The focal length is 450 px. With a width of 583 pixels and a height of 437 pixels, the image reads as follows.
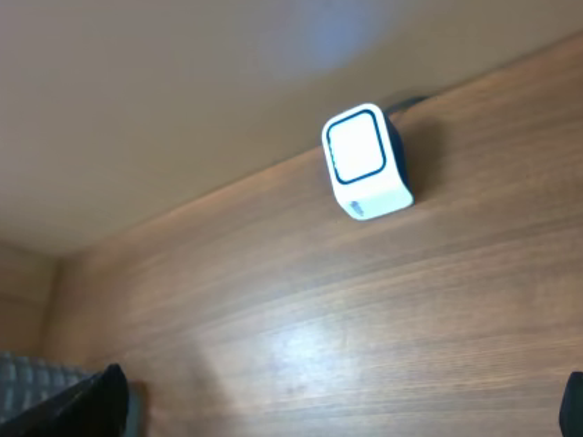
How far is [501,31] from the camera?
1.696 feet

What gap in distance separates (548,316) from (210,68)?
48.5 centimetres

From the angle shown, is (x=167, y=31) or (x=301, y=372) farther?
(x=301, y=372)

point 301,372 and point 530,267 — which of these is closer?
point 530,267

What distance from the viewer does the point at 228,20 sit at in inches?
20.30

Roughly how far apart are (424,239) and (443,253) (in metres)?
0.032

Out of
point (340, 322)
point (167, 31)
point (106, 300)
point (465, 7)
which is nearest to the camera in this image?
point (465, 7)

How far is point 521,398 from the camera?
412 mm

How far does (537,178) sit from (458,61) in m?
0.187

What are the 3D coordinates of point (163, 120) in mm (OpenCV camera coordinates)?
(-180, -140, 670)

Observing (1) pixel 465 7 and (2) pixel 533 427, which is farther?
(1) pixel 465 7

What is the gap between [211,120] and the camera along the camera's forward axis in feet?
2.193

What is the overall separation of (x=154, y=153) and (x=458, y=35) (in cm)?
48.3

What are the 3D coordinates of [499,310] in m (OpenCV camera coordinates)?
(0.221, 0.098, 0.455)

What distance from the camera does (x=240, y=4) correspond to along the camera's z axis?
49.7 cm

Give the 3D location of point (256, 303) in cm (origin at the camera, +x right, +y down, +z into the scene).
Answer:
(-5.0, 12.6, 67.8)

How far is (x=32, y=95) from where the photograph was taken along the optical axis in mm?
626

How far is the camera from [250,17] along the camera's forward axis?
1.676 ft

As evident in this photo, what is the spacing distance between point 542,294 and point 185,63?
0.491 m

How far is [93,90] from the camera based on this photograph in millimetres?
619

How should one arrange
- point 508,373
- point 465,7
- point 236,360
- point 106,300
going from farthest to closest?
1. point 106,300
2. point 236,360
3. point 465,7
4. point 508,373

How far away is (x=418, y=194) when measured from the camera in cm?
56.9

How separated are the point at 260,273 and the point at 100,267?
1.500 feet
